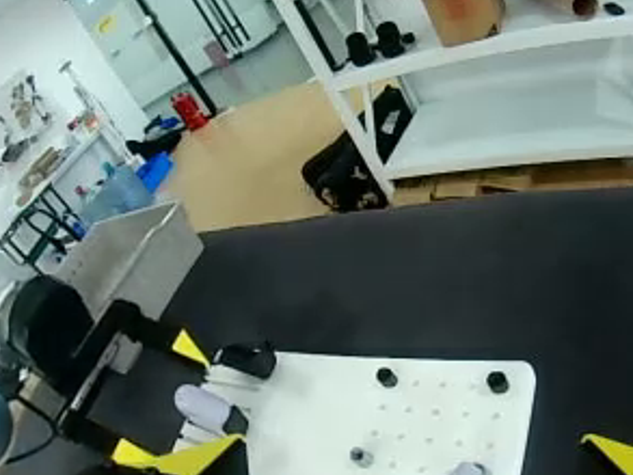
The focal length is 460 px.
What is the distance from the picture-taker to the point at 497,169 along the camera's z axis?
1553mm

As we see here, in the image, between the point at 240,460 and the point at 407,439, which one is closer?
the point at 240,460

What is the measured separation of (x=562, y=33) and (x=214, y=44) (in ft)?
11.081

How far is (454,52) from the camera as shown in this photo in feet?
4.005

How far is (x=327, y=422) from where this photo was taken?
311 millimetres

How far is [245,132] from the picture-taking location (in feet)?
11.507

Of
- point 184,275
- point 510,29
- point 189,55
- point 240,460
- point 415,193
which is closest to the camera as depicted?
point 240,460

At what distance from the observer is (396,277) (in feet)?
1.283

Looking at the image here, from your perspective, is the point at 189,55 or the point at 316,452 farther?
the point at 189,55

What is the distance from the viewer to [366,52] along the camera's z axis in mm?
1433

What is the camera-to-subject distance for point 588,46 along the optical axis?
143.1cm

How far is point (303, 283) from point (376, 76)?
3.738ft

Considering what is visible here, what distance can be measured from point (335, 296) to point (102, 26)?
465.2cm

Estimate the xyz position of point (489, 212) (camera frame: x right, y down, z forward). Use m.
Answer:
(0.153, -0.024, 0.387)

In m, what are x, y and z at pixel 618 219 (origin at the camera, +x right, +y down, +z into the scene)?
(0.234, -0.020, 0.303)

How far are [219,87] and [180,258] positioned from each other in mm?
3948

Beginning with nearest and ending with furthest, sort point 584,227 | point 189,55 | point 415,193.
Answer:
point 584,227
point 415,193
point 189,55

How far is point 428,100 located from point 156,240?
1710 mm

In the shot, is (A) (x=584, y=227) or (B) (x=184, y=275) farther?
(B) (x=184, y=275)

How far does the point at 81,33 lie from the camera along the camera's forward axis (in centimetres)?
385.2

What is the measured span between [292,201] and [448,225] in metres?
1.852

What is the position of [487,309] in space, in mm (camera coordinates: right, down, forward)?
(124, 53, 314)

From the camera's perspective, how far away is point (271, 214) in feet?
7.439
